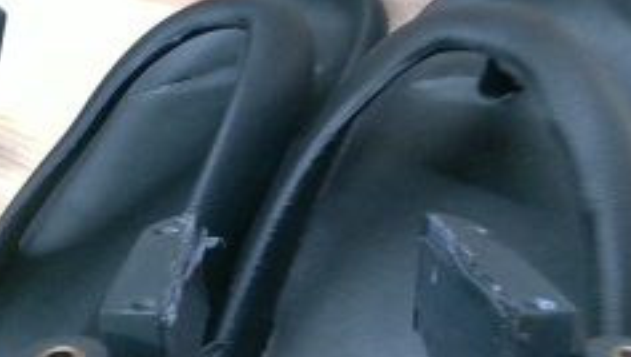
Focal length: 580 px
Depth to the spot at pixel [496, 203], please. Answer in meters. 0.182 meters
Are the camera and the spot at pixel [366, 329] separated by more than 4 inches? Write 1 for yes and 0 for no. 1
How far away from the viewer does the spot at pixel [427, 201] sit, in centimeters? 18.6 centimeters
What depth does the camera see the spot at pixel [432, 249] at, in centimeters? 10.0 centimeters
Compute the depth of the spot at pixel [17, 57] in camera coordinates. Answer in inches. 13.2 inches
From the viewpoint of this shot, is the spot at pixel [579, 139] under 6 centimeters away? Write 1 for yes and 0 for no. 0
